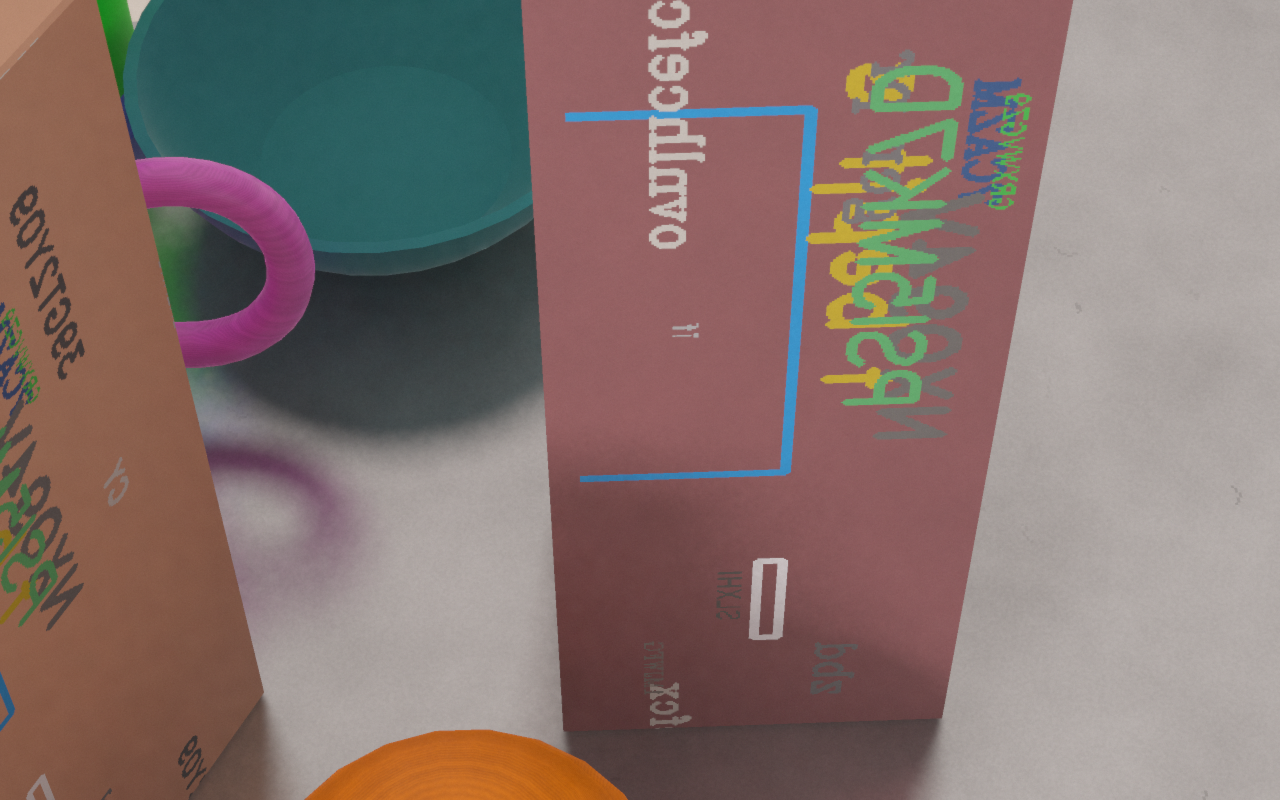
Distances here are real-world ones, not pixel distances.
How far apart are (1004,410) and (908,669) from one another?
85mm

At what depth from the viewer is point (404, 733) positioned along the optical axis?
1.711 feet

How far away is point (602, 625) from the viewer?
0.488 metres

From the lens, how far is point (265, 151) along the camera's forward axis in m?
0.610

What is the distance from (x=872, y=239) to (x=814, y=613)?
0.110 m

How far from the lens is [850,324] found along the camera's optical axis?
41.6 cm

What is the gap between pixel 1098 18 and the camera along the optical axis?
640mm

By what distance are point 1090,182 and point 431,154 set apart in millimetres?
156

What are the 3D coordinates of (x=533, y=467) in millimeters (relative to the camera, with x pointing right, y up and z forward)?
(-23, -15, 560)

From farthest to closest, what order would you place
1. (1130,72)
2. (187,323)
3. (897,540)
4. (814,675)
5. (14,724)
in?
(1130,72) → (187,323) → (814,675) → (897,540) → (14,724)

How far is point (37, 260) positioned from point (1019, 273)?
151mm

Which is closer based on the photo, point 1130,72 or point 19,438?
point 19,438

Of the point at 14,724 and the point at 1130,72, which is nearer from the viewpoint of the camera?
the point at 14,724

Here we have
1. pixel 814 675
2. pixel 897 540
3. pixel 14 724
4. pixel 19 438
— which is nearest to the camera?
pixel 19 438

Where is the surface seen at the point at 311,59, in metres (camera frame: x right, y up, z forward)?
(-0.079, 0.082, 0.622)

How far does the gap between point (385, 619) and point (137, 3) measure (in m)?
1.274

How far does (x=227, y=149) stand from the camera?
0.603 metres

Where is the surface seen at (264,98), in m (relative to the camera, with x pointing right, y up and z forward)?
(-0.090, 0.072, 0.615)

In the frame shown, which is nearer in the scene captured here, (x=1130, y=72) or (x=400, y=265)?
(x=400, y=265)

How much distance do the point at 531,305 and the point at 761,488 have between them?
0.146m

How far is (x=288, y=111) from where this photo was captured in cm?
61.7

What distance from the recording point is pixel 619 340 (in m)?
0.417

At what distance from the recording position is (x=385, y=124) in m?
0.615
